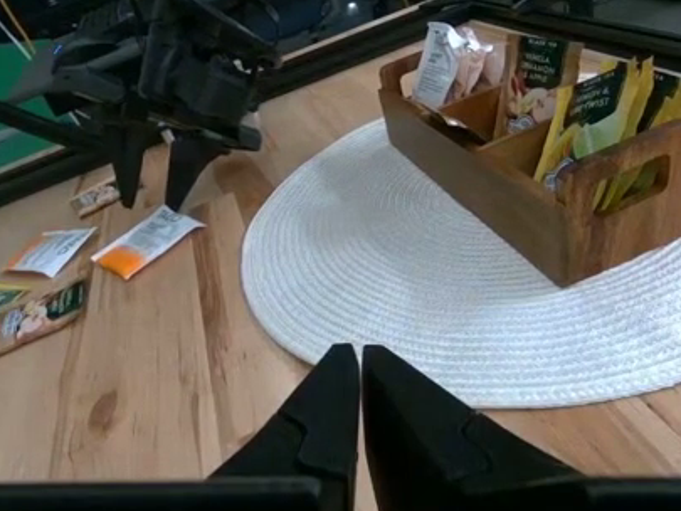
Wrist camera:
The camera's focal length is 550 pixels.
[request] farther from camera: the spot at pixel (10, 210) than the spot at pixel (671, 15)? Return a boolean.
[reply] false
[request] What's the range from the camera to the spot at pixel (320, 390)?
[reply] Approximately 8 cm.
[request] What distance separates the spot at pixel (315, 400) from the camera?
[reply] The camera is 8 cm from the spot at pixel (315, 400).
